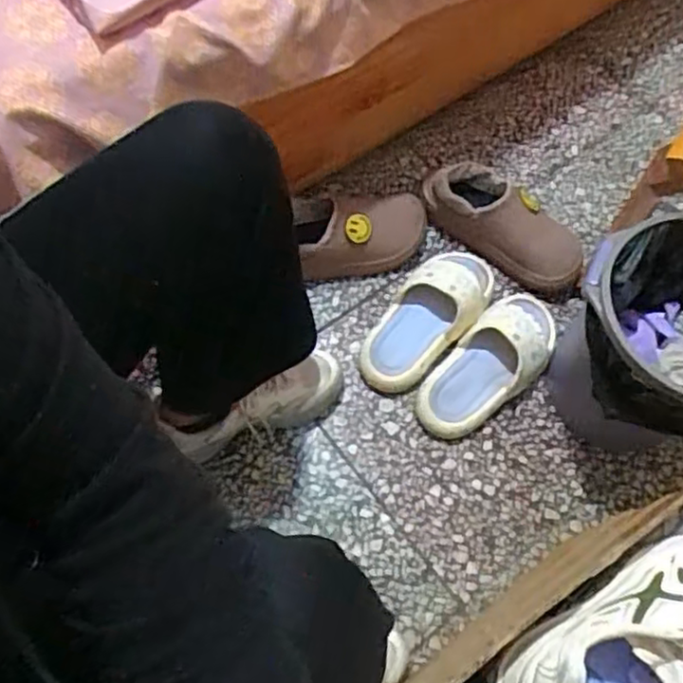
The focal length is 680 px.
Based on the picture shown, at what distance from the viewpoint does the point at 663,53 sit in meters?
1.289

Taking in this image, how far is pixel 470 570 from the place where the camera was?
0.846 m

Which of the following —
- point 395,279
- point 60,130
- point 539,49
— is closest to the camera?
point 60,130

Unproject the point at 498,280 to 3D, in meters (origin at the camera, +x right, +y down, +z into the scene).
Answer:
(0.236, -0.092, 1.026)

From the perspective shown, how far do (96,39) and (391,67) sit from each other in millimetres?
498

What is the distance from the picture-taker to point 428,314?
95.9 cm

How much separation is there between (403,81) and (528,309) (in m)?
0.416

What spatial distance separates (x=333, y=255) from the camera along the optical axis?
3.271ft

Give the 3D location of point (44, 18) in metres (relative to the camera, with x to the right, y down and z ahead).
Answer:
(-0.296, -0.321, 0.679)

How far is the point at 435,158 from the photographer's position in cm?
115.5

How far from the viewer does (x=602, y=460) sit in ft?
2.980

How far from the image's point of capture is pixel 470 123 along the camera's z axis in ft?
3.908

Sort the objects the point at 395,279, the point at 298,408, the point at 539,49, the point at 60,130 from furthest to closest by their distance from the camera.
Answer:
the point at 539,49
the point at 395,279
the point at 298,408
the point at 60,130

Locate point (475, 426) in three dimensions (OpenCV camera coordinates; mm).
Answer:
(179, 113, 911)

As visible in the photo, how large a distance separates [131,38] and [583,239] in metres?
0.721

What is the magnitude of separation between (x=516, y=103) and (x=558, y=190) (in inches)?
7.65

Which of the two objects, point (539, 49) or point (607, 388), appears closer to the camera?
point (607, 388)

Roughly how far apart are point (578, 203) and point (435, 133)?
0.880ft

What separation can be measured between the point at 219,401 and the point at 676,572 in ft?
1.636

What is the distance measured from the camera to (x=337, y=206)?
38.68 inches

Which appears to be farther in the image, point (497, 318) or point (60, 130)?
point (497, 318)

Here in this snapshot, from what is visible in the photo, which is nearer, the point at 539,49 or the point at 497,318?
the point at 497,318

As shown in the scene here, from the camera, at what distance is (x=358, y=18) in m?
0.809
